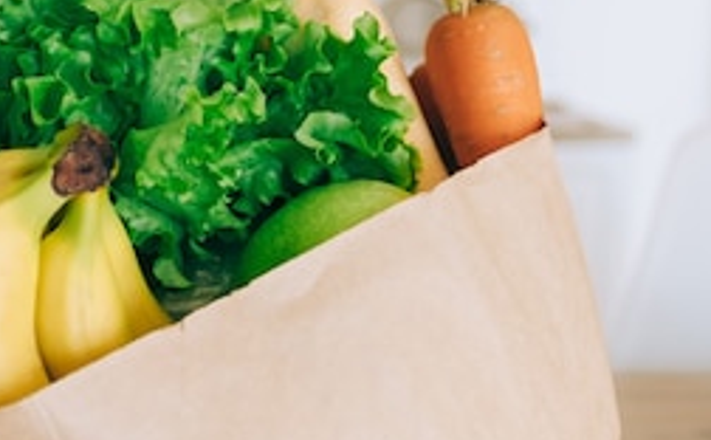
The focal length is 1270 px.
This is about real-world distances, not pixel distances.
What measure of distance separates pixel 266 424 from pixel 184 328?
1.8 inches

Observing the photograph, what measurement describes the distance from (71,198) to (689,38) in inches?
126

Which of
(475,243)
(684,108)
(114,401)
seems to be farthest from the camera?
(684,108)

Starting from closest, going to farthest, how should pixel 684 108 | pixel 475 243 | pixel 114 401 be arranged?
pixel 114 401, pixel 475 243, pixel 684 108

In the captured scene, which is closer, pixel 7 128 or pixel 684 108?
pixel 7 128

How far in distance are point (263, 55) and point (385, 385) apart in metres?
0.17

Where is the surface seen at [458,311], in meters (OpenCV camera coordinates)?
(0.04, 0.03, 0.48)

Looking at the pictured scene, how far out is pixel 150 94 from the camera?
0.51m

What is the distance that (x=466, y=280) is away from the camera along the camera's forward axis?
1.59ft

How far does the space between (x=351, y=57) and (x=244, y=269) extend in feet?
0.33

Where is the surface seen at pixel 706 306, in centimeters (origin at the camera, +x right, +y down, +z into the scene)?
(38, 9, 148)

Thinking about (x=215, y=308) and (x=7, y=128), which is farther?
(x=7, y=128)

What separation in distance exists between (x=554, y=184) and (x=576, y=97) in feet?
9.76

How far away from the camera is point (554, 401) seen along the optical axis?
518mm

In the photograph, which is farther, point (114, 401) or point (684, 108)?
point (684, 108)

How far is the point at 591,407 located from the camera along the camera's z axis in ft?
1.79

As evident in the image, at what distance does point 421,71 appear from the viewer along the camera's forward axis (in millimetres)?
626

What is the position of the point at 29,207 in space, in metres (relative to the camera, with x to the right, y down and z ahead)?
(-0.12, 0.00, 0.46)

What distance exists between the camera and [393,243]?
0.47 meters

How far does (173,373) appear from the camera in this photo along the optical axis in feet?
1.40

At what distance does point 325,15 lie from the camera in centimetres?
59

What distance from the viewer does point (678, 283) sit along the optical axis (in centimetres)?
147

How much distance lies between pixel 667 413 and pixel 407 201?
27.8 inches
